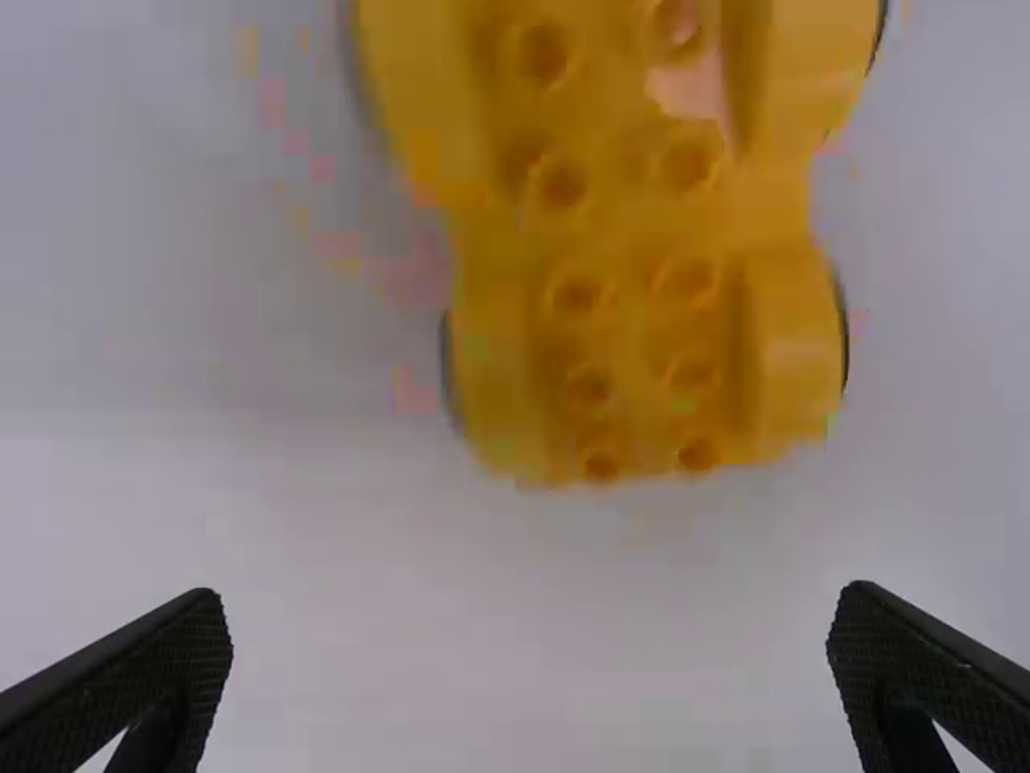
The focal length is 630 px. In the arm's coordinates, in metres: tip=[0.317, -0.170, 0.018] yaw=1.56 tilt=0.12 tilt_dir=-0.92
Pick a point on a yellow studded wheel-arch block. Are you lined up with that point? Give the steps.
Yellow studded wheel-arch block: pixel (609, 152)
Going straight down, the gripper lands at: (552, 439)
Gap right in the picture ≈ 0.008 m
Gap up in the picture ≈ 0.063 m
Picture right, in the arm's axes = (cos(yaw), sin(yaw)) = (cos(1.56), sin(1.56)) = (0.011, 1.000)
Picture up, in the arm's axes = (-sin(yaw), cos(yaw)) = (-1.000, 0.011)
Move = gap right · picture right + gap up · picture up = 0.008 · (0.011, 1.000) + 0.063 · (-1.000, 0.011) = (-0.063, 0.009) m
Goal = tip + move = (0.317, -0.170) + (-0.063, 0.009) = (0.254, -0.161) m
Distance to move = √((-0.063)² + 0.009²) = 0.064 m
Lined up (within 0.02 m)? 0.064 ≥ 0.02, so no
